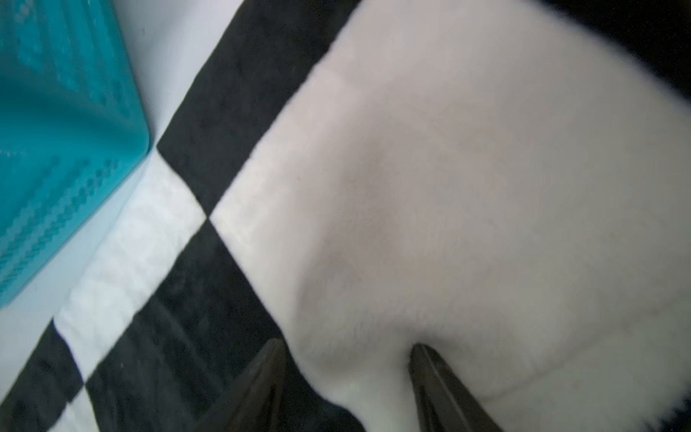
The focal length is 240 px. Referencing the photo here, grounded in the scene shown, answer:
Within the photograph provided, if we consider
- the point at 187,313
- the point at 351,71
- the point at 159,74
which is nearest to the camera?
the point at 351,71

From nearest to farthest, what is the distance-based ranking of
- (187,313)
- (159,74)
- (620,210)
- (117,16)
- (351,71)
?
(620,210) → (351,71) → (187,313) → (159,74) → (117,16)

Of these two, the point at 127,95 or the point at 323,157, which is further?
the point at 127,95

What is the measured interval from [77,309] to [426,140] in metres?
0.260

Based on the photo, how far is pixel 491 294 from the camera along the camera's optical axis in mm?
86

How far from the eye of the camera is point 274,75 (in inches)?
4.97

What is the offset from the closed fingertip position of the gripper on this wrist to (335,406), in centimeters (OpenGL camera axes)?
(-0.5, -2.6, -0.8)

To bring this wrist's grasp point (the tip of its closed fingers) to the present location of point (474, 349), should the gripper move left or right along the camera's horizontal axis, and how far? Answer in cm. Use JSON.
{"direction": "right", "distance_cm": 4.5}

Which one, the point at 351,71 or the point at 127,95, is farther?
the point at 127,95

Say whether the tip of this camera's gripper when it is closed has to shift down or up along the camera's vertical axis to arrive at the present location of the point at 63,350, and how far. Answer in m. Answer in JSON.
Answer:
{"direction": "down", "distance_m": 0.044}

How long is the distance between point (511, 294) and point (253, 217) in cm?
11.6

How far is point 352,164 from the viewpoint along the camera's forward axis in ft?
0.355

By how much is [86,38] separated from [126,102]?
0.039 metres

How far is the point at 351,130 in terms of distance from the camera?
0.109 m

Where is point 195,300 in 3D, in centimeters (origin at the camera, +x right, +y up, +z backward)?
(-8.5, -4.6, -13.6)

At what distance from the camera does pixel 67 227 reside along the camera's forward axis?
6.90 inches

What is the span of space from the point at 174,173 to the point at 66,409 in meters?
0.183

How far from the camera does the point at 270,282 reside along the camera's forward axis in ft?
0.381

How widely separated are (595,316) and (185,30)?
0.780 ft

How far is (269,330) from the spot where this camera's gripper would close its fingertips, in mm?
43

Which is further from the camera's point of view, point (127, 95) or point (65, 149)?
point (127, 95)

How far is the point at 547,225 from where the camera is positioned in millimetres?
83

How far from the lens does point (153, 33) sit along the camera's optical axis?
165 mm

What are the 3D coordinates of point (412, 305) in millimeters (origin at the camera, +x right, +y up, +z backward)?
(26, -33, -94)

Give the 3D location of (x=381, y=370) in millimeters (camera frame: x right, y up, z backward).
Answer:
(14, -59, -98)

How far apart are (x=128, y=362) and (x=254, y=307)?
0.107 m

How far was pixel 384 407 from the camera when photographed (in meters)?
0.097
